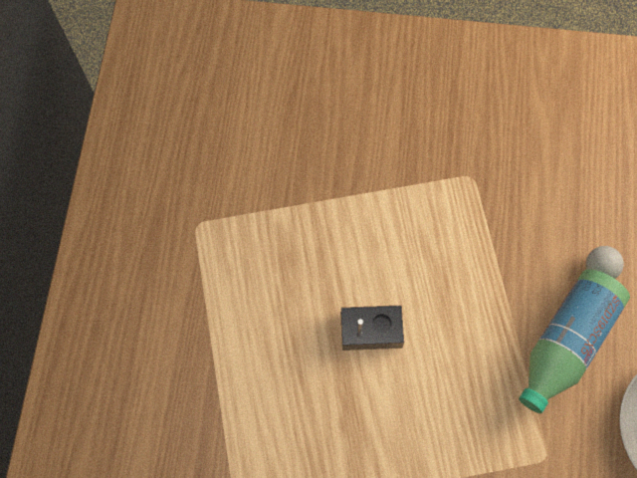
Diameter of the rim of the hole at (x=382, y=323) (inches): 1
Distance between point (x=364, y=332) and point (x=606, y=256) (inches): 12
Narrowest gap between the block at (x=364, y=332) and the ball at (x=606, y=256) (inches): 9
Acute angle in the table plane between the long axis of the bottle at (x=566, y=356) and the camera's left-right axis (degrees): 55
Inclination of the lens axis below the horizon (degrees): 70
